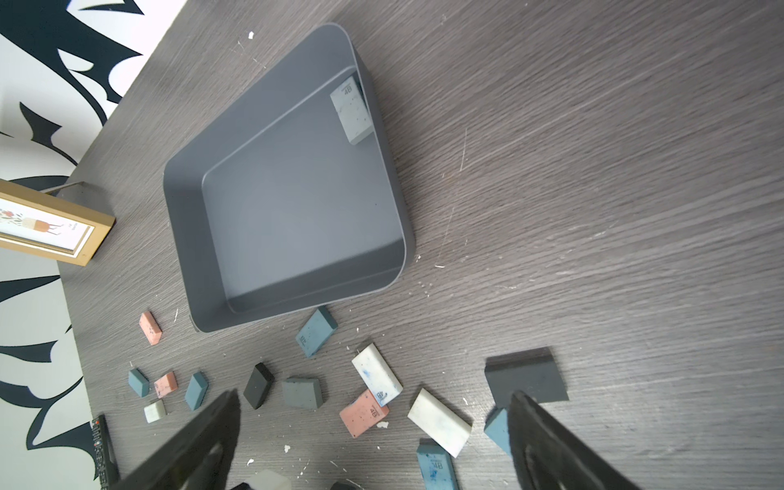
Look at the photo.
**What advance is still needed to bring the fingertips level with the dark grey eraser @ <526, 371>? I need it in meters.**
0.069 meters forward.

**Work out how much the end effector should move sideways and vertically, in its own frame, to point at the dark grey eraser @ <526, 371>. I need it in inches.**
Move 3.9 inches right and 2.6 inches down.

